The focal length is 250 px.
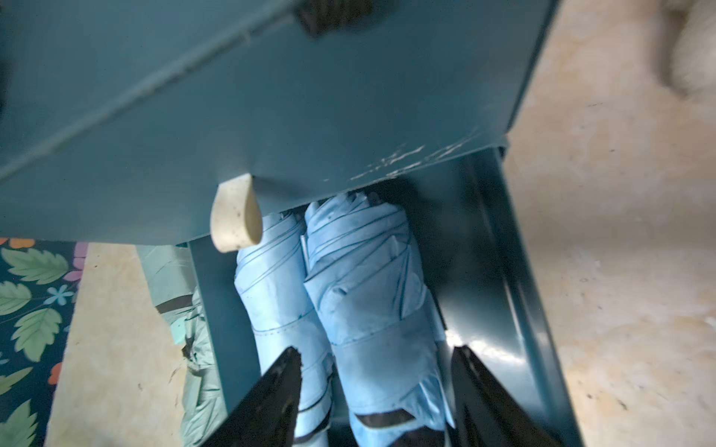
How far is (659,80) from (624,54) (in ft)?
0.109

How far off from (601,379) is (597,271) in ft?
0.242

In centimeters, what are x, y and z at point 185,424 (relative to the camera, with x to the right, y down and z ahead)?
(-17.7, 18.7, 24.4)

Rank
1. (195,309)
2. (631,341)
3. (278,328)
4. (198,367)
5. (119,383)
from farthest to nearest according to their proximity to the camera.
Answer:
(119,383) > (195,309) > (198,367) > (631,341) > (278,328)

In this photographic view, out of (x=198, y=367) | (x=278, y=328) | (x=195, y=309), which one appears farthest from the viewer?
(x=195, y=309)

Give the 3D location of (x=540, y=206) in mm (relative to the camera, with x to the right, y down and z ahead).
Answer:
(149, -10, 216)

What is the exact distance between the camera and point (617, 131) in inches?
8.08

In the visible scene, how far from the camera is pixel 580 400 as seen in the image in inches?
7.38

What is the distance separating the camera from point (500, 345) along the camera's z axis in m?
0.206

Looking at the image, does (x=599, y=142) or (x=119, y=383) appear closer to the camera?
(x=599, y=142)

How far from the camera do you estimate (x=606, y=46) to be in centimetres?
21.7

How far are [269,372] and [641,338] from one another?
25.3cm

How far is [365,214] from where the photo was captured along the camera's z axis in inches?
5.39

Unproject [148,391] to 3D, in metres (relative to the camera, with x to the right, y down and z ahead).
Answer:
(-0.302, 0.222, 0.345)

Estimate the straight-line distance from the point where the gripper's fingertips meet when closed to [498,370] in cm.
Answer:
16.6

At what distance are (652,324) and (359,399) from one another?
21.7 centimetres

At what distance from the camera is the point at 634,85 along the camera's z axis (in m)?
0.206

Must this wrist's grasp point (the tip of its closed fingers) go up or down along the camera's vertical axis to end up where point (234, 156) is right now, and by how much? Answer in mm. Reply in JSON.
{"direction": "up", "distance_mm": 66}

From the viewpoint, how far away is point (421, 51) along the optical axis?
46 mm

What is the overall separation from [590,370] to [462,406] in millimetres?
178

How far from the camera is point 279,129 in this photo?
2.24 inches

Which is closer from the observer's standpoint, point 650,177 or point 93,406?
point 650,177

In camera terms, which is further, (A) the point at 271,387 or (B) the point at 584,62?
(B) the point at 584,62

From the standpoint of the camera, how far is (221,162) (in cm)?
6.6

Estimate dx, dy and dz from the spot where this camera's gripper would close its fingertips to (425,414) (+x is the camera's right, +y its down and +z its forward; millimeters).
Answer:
(28, 38, 27)

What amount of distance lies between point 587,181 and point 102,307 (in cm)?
67.2

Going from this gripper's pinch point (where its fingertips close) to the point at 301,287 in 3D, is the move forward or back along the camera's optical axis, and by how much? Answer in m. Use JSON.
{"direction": "forward", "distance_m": 0.058}
